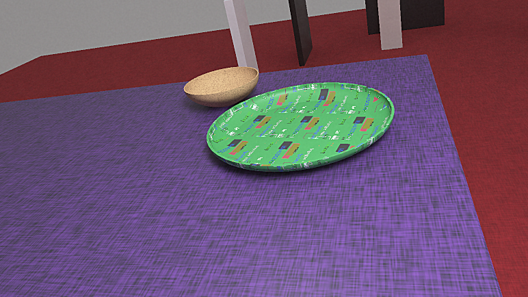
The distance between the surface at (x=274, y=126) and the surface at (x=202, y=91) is 8.7 inches.
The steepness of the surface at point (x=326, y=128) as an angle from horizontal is 0°.
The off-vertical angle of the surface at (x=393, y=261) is 90°.
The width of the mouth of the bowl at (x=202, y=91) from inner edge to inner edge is 5.1 inches.
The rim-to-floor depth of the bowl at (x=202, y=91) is 1.5 inches.
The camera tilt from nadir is 63°.
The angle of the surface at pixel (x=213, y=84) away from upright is 45°.
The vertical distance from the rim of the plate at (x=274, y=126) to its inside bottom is 0.8 inches.
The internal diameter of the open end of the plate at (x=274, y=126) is 9.9 inches.
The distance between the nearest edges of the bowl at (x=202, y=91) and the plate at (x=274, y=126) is 0.9 inches.
